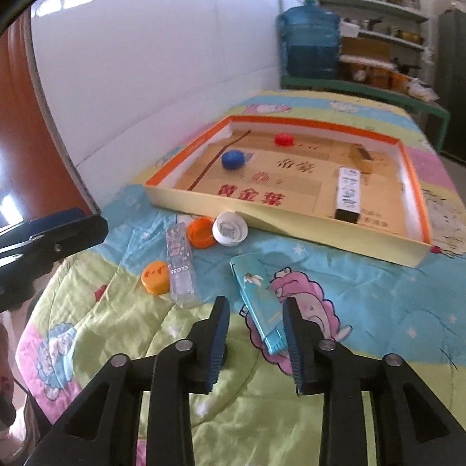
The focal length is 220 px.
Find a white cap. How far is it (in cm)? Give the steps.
Location: (230, 228)
Opposite edges: (214, 221), (246, 237)
Span in the image = √((246 − 214)² + (237 − 221)²) = 36 px
Real span ≈ 3.2 cm
Distance from the camera = focal length × real span / span in the image = 220 × 3.2 / 36 = 19.6 cm
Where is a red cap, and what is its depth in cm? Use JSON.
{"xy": [284, 140], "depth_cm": 30.8}
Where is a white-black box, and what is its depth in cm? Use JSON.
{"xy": [348, 194], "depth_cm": 21.3}
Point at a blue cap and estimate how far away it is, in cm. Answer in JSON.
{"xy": [233, 158], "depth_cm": 26.8}
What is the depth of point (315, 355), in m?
0.075
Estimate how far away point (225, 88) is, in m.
0.475
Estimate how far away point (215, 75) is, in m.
0.420
